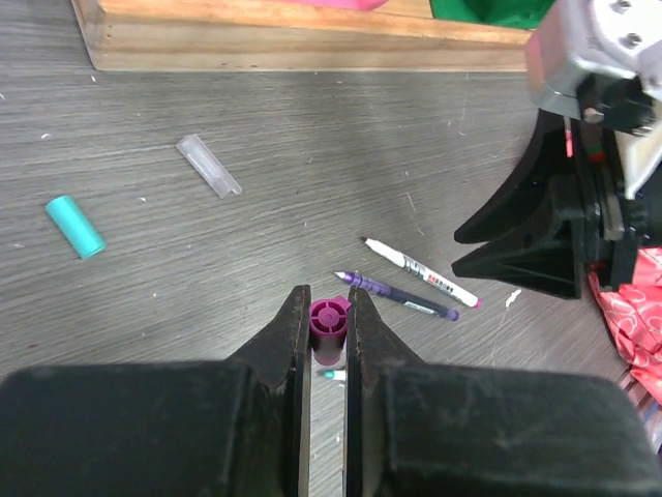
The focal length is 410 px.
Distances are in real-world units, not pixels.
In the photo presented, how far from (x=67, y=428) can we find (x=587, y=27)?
18.2 cm

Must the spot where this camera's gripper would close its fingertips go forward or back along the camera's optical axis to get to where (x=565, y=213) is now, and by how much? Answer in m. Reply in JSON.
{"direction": "forward", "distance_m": 0.031}

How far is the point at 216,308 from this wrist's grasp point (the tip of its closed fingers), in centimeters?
10.8

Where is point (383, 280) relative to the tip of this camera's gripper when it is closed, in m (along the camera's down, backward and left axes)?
(0.006, -0.158, -0.041)

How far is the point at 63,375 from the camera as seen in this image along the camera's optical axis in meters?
0.03

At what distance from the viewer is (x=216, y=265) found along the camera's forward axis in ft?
0.78

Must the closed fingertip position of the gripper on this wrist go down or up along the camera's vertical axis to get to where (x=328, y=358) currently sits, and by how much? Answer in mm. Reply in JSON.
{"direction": "down", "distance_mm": 20}

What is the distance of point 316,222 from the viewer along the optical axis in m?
0.28

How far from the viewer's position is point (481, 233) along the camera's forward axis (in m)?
0.28

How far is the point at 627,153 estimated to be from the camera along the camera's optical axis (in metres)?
0.17

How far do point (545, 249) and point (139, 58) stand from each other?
0.820 ft

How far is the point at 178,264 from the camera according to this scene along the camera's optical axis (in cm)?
22.7

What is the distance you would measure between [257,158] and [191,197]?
5.2 centimetres

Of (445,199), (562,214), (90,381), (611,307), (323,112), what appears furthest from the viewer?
(611,307)

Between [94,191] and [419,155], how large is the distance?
253 millimetres

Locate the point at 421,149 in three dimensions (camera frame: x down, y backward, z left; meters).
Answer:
(-0.089, -0.358, -0.080)

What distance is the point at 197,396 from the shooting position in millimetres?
32

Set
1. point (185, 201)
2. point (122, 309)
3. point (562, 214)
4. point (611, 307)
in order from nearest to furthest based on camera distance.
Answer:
point (562, 214) → point (122, 309) → point (185, 201) → point (611, 307)

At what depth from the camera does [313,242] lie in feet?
0.92

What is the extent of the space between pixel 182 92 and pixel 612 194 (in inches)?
9.34

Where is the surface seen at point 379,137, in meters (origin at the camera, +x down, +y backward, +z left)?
(-0.092, -0.332, -0.039)

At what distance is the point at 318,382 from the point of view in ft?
0.86

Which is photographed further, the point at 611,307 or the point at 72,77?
the point at 611,307

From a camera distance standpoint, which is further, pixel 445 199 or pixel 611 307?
pixel 611 307

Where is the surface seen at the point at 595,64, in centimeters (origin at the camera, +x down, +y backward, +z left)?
(-6.3, -13.5, -8.9)

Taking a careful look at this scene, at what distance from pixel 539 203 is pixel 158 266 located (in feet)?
0.74

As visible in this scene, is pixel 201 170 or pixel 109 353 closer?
pixel 109 353
